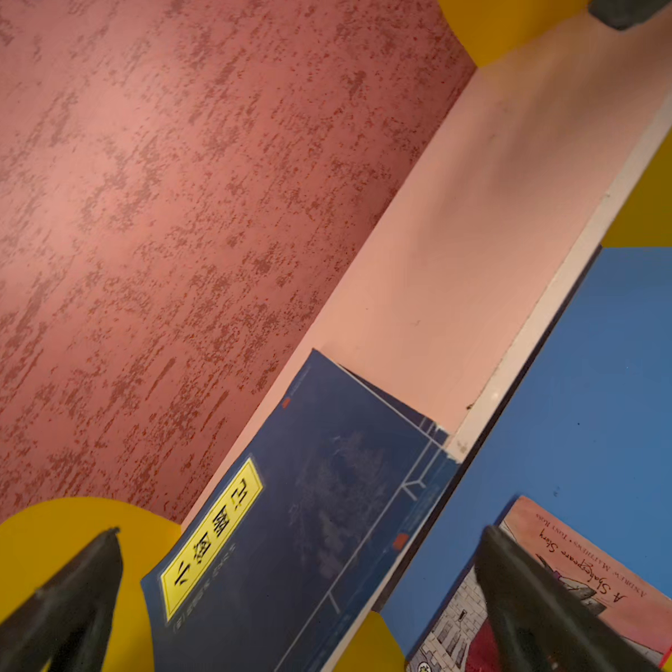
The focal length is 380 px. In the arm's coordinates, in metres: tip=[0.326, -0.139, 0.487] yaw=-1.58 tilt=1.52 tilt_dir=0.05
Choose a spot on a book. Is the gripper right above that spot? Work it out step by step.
Book: pixel (647, 619)
Where the gripper would land: (474, 642)
Gap right in the image ≈ 0.000 m
Gap up in the image ≈ 0.074 m
Image right, in the arm's axes = (cos(yaw), sin(yaw)) = (cos(-1.58), sin(-1.58)) = (-0.009, -1.000)
Image up, in the arm's axes = (-sin(yaw), cos(yaw)) = (1.000, -0.009)
Move = gap right × image right + gap up × image up = 0.000 × (-0.009, -1.000) + 0.074 × (1.000, -0.009) = (0.074, -0.001) m
Goal = tip + move = (0.326, -0.139) + (0.074, -0.001) = (0.400, -0.140) m
Length of the move = √(0.074² + (-0.001)²) = 0.074 m
Lined up (within 0.02 m)? 0.074 ≥ 0.02, so no
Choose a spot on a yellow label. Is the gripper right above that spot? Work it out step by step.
Yellow label: pixel (196, 556)
Where the gripper would land: (474, 642)
Gap right in the image ≈ -0.146 m
Gap up in the image ≈ 0.079 m
Image right, in the arm's axes = (cos(yaw), sin(yaw)) = (cos(-1.58), sin(-1.58)) = (-0.009, -1.000)
Image up, in the arm's axes = (-sin(yaw), cos(yaw)) = (1.000, -0.009)
Move = gap right × image right + gap up × image up = -0.146 × (-0.009, -1.000) + 0.079 × (1.000, -0.009) = (0.080, 0.145) m
Goal = tip + move = (0.326, -0.139) + (0.080, 0.145) = (0.406, 0.006) m
Length of the move = √(0.080² + 0.145²) = 0.166 m
Lined up (within 0.02 m)? 0.166 ≥ 0.02, so no
